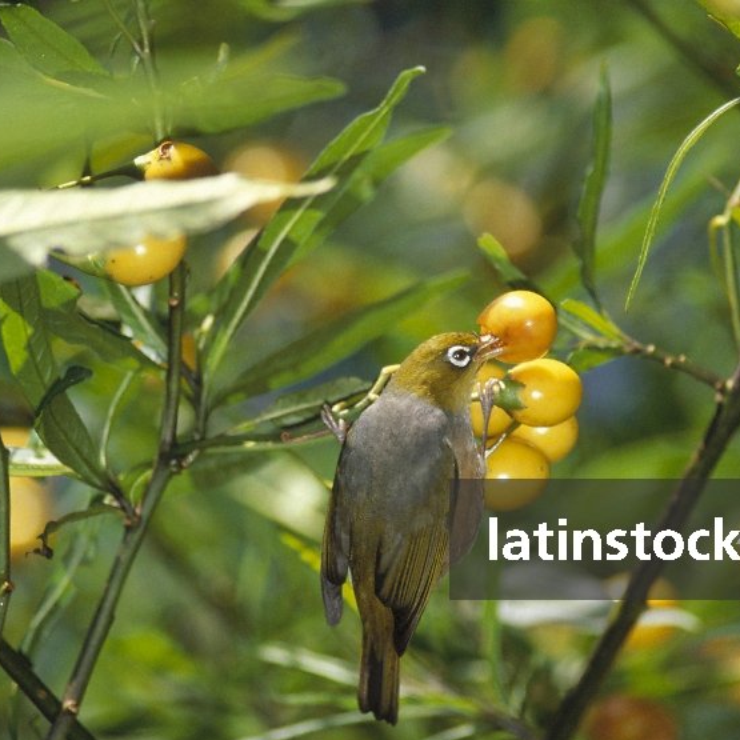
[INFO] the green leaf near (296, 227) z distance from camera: 46.0 centimetres.
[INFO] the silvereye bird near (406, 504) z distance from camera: 37.9 centimetres.
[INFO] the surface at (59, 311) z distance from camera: 42.9 centimetres.
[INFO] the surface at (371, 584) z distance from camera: 38.2 centimetres.
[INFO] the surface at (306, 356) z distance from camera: 48.4 centimetres.
